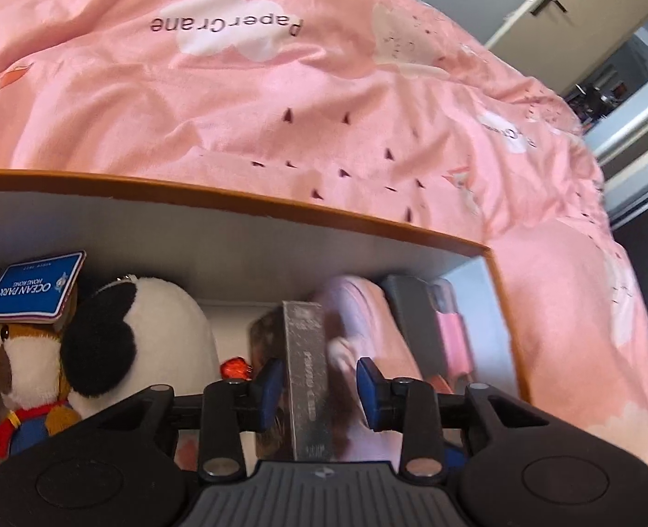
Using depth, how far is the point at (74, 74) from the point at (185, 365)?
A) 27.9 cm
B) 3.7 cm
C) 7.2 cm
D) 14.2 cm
A) 27.9 cm
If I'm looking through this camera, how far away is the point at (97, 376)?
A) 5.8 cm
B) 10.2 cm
B) 10.2 cm
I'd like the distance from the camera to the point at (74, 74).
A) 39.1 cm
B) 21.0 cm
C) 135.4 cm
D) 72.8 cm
B) 21.0 cm
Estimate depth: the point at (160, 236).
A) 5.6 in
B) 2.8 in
A) 5.6 in
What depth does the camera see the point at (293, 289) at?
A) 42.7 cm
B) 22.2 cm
B) 22.2 cm
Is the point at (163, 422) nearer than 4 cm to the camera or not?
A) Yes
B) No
B) No
